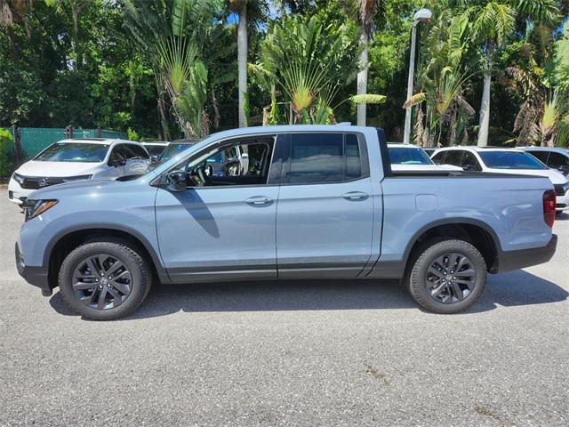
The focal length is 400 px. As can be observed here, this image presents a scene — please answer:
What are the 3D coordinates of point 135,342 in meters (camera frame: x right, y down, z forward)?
(-1.29, 1.12, 3.45)

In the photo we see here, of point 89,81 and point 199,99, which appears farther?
point 89,81

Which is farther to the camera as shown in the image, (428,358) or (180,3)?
(180,3)

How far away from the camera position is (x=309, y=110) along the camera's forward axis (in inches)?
683

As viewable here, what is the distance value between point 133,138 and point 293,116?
29.6 ft

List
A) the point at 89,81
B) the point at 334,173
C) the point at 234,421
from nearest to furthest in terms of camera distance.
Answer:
1. the point at 234,421
2. the point at 334,173
3. the point at 89,81

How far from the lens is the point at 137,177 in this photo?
407cm

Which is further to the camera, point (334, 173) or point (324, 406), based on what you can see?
point (334, 173)

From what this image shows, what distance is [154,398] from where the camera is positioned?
2.70 metres

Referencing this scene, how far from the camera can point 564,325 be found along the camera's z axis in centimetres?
386

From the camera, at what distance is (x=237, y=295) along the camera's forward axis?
4.51 meters

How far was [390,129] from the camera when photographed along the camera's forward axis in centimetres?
2577

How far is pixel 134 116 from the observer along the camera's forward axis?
942 inches

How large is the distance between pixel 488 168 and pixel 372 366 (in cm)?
786

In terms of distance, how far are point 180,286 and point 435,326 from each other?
291 cm

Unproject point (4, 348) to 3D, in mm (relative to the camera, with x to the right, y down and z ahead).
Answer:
(-2334, 1121, 3311)

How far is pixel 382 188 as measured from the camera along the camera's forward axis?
3883 millimetres

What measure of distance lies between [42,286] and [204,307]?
1551 millimetres

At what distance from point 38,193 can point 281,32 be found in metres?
13.7

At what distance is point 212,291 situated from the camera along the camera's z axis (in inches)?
183

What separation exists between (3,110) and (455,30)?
2119 cm

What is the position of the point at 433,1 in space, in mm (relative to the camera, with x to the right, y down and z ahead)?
(6954, -9902, 18578)

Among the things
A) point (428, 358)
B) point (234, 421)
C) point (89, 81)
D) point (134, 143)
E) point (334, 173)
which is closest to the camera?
point (234, 421)
